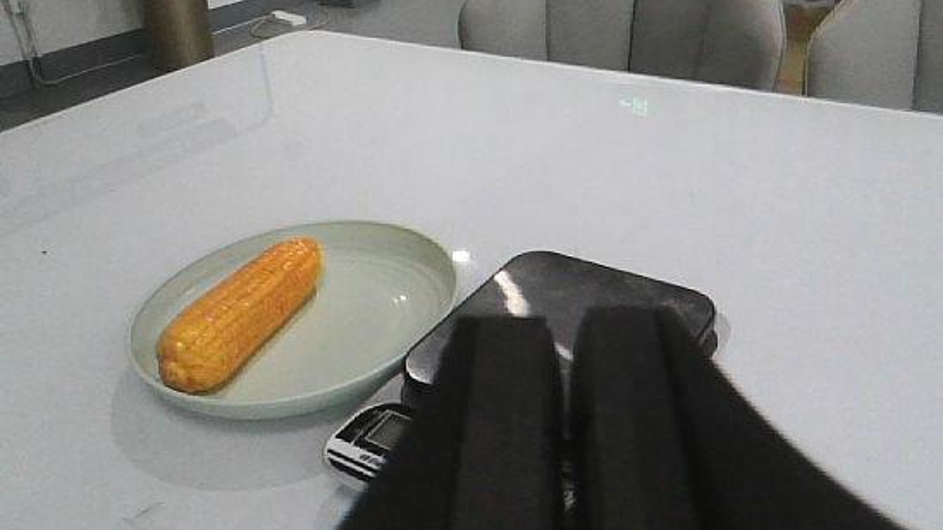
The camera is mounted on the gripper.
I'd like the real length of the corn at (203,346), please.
~128 millimeters.
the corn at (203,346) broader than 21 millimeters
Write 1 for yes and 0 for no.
1
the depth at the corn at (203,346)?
~470 millimeters.
